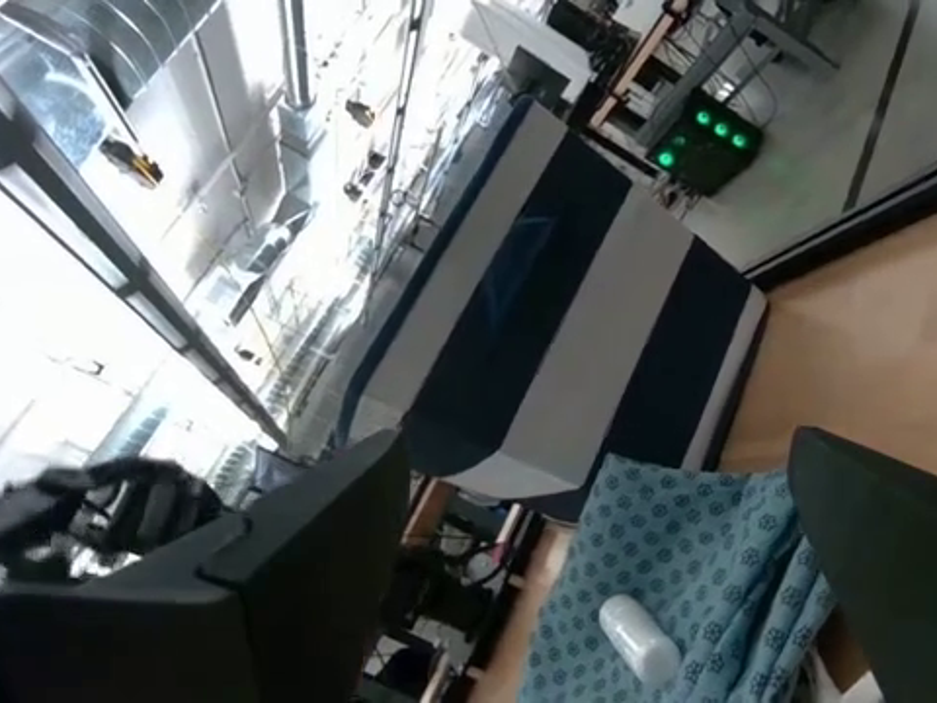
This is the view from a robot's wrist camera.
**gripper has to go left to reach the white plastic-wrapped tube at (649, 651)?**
No.

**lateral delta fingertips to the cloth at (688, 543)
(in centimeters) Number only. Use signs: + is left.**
-7.6

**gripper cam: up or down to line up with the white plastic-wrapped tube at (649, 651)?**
down

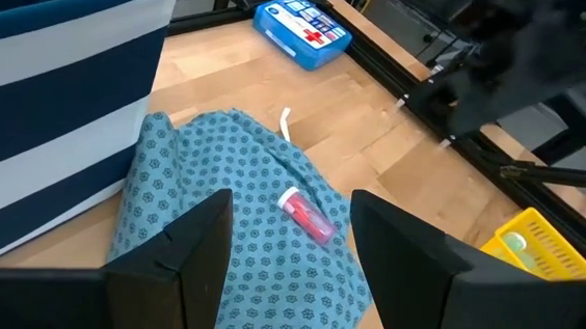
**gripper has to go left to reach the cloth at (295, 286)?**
No.

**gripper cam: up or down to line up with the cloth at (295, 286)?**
down

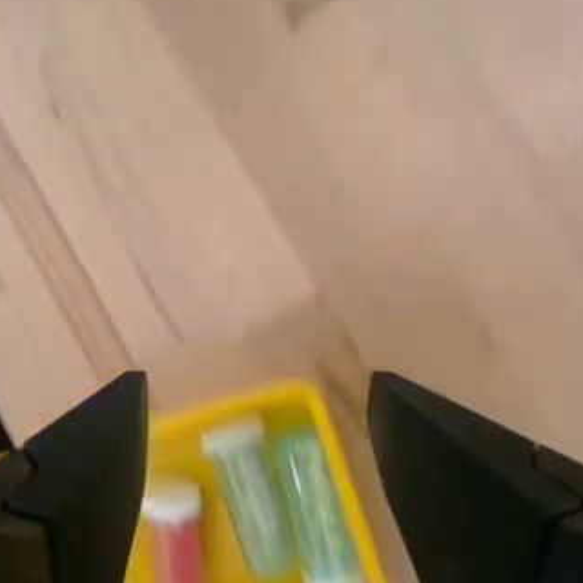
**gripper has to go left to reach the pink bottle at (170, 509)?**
Yes.

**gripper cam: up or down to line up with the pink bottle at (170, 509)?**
down

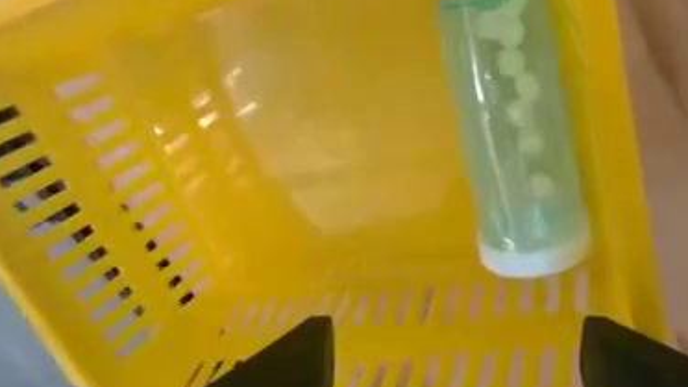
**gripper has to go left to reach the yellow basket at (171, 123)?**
Yes.

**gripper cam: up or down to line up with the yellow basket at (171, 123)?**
up

